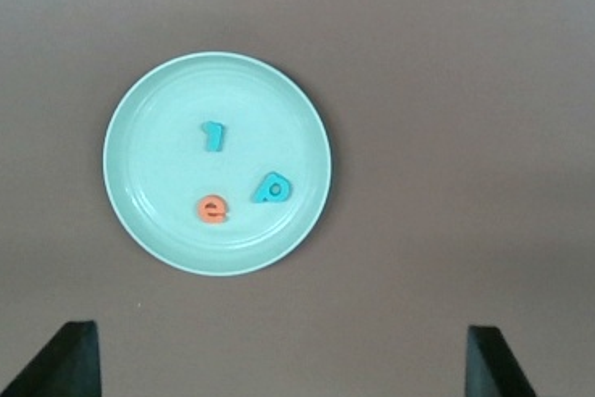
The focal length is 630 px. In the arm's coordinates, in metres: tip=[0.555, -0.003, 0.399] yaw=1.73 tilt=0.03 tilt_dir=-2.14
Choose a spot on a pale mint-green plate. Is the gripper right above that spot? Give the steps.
Pale mint-green plate: pixel (166, 158)
Going straight down, the gripper lands at: (322, 139)
Error right in the image ~ -0.141 m
Error up in the image ~ -0.020 m
Image right, in the arm's axes = (cos(yaw), sin(yaw)) = (cos(1.73), sin(1.73)) = (-0.159, 0.987)
Image up, in the arm's axes = (-sin(yaw), cos(yaw)) = (-0.987, -0.159)
Move = error right * image right + error up * image up = -0.141 * (-0.159, 0.987) + (-0.020) * (-0.987, -0.159) = (0.042, -0.136) m
Target = tip + move = (0.555, -0.003) + (0.042, -0.136) = (0.597, -0.139) m
Length of the move = sqrt(0.042**2 + (-0.136)**2) = 0.142 m
Lined up (within 0.02 m)? 0.142 >= 0.02, so no
